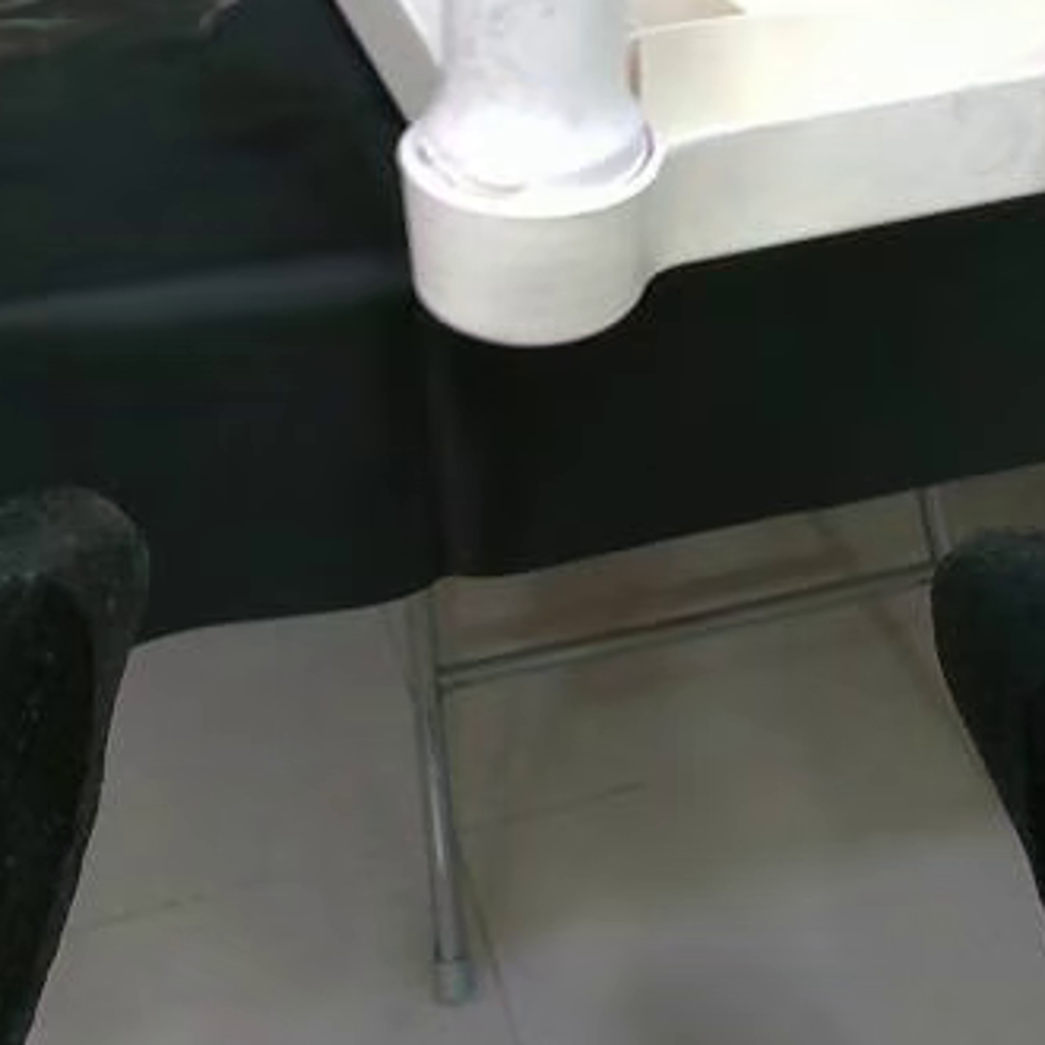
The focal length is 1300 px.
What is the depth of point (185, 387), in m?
0.298
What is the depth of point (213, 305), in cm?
29.4
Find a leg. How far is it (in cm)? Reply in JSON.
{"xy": [429, 698], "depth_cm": 85.0}
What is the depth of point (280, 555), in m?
0.325
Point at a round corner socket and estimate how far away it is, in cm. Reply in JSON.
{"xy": [549, 264], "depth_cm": 24.7}
